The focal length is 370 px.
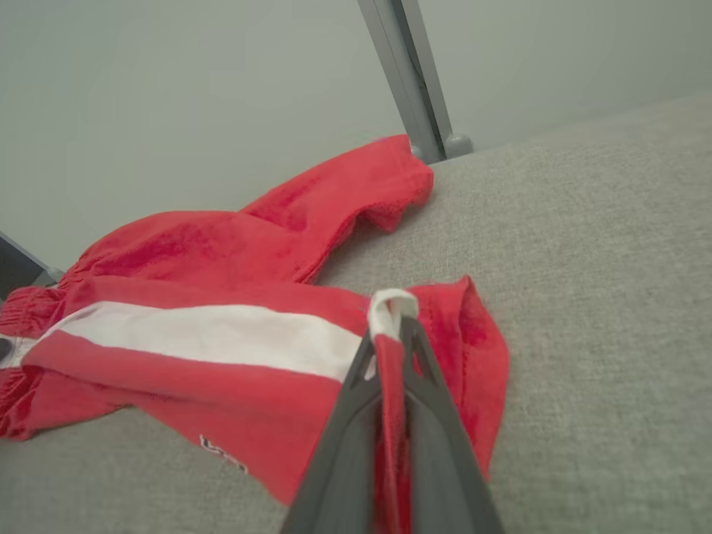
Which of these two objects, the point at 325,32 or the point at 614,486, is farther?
the point at 325,32

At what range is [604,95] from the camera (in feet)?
1.509

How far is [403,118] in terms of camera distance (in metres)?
0.551

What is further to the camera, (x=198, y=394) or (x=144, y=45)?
(x=144, y=45)

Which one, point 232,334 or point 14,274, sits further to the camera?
point 14,274

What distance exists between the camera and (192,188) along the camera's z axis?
2.357 feet

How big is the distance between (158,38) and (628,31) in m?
0.601

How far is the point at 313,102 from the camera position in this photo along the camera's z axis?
560 mm

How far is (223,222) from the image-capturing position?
8.86 inches

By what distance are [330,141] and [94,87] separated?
37.5cm

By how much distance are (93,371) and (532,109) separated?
0.550m

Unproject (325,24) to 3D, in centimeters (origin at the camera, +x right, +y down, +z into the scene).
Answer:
(-3.7, -30.5, 48.7)

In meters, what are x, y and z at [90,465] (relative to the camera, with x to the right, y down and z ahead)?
(-0.120, 0.089, 0.165)

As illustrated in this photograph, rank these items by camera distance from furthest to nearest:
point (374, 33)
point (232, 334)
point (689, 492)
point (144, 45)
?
1. point (144, 45)
2. point (374, 33)
3. point (232, 334)
4. point (689, 492)

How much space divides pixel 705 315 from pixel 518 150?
5.80 inches

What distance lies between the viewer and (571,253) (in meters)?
0.136

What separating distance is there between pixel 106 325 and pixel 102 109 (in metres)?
0.601

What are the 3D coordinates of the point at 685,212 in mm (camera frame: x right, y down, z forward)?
(124, -21, 128)

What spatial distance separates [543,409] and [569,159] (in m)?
0.145

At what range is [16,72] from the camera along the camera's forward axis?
2.031 feet

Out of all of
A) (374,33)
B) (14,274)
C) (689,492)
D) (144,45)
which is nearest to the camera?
(689,492)

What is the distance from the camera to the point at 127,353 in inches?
6.73

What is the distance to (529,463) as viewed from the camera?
8.9 centimetres
